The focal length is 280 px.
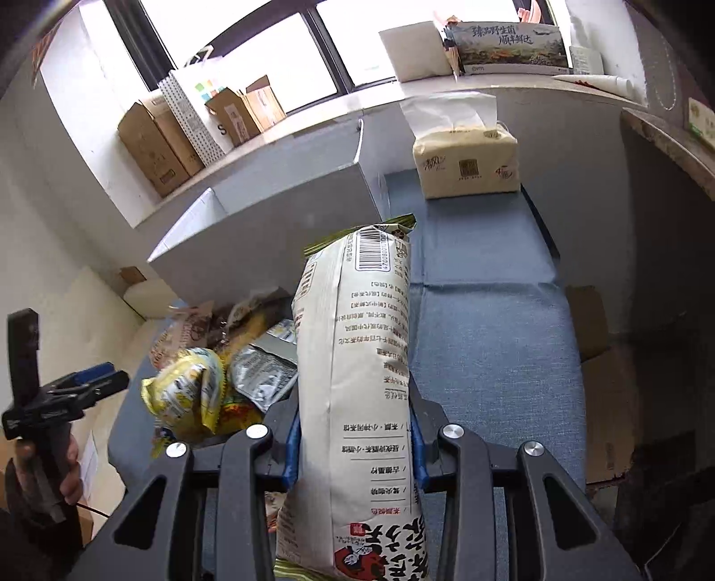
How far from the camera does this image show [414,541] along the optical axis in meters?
0.061

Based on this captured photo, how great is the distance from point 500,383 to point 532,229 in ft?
0.597

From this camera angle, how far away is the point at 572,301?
0.502m

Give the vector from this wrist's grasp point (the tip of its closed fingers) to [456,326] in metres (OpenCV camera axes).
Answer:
(0.082, -0.023, 0.079)

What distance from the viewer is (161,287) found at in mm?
876

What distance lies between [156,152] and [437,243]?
39.02 inches

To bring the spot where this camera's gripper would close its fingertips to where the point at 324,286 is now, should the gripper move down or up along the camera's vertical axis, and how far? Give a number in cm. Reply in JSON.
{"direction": "up", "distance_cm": 4.6}

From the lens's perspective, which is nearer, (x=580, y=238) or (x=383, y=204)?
(x=383, y=204)

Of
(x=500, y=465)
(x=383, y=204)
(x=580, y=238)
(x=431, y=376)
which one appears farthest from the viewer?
(x=580, y=238)

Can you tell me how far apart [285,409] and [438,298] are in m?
0.178

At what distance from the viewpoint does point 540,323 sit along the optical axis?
0.586 feet

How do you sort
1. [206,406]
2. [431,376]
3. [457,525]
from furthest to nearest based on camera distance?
[431,376], [206,406], [457,525]

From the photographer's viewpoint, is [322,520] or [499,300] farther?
[499,300]

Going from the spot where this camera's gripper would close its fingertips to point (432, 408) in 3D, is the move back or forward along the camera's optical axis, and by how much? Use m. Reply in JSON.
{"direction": "back", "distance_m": 0.039}

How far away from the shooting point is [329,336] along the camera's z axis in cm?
9.9

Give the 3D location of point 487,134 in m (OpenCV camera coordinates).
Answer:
(0.163, -0.212, 0.254)

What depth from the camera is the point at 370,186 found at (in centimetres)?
22.2

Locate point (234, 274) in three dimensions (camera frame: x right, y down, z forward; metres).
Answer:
(-0.131, -0.038, 0.286)

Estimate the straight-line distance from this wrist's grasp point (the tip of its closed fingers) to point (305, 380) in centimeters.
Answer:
4.1

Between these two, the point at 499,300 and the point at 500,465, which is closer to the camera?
the point at 500,465

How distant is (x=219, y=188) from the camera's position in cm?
40.4

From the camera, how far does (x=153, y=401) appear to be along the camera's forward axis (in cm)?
15.8

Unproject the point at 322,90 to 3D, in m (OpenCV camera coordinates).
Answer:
(-0.112, -0.813, 0.777)

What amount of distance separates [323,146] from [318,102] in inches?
26.79

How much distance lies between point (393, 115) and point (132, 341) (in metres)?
1.378

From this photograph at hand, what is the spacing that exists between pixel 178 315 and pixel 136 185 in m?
0.891

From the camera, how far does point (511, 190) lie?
0.944 ft
